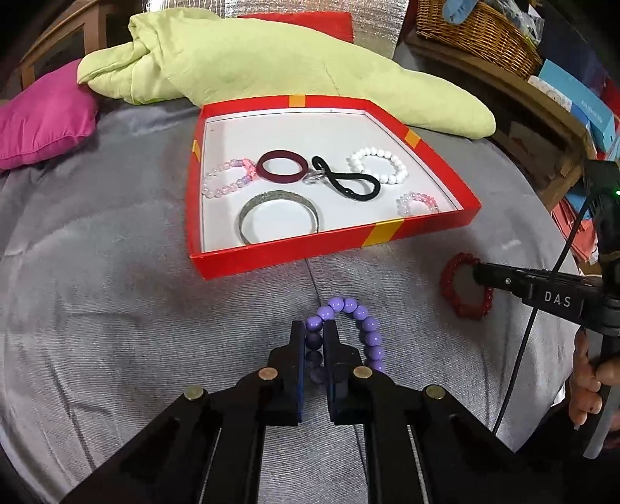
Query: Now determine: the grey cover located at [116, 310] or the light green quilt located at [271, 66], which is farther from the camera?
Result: the light green quilt
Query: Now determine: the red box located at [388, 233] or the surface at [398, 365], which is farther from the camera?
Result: the red box located at [388, 233]
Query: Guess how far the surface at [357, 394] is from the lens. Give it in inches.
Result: 2.9 inches
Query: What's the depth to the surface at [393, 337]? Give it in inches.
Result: 5.6 inches
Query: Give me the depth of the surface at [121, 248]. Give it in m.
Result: 0.153 meters
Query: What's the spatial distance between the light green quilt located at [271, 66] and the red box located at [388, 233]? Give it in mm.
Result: 308 millimeters
